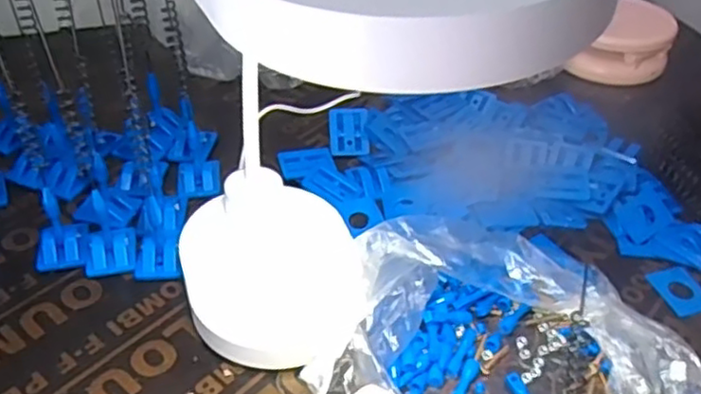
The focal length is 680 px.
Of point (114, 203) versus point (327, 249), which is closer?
point (327, 249)

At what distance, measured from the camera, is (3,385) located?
1.388ft

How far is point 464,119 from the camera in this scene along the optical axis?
639mm

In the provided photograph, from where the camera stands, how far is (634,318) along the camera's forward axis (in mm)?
436

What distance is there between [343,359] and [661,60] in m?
0.53

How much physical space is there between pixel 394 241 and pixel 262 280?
0.331ft

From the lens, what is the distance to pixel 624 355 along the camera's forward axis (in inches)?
16.83

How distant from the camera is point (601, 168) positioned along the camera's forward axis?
0.57m

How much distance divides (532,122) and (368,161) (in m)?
0.16

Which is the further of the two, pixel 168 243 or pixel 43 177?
pixel 43 177

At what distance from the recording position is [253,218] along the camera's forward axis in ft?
1.65

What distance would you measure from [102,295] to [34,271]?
2.36 inches

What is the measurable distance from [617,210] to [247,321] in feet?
0.99

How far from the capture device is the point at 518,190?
0.55 meters

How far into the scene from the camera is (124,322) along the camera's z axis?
1.518 feet

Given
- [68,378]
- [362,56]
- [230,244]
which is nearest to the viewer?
[362,56]

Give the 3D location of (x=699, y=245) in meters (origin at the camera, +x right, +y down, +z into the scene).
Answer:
(0.265, 0.037, 0.518)

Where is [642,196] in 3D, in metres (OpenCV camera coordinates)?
(0.236, 0.000, 0.551)

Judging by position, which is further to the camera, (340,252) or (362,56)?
(340,252)

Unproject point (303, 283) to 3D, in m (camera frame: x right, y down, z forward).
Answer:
(-0.032, 0.059, 0.469)

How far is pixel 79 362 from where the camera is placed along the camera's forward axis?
43.8 centimetres

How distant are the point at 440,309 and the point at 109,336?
0.22 m

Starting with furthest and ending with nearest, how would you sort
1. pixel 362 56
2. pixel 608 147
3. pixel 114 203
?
pixel 608 147
pixel 114 203
pixel 362 56
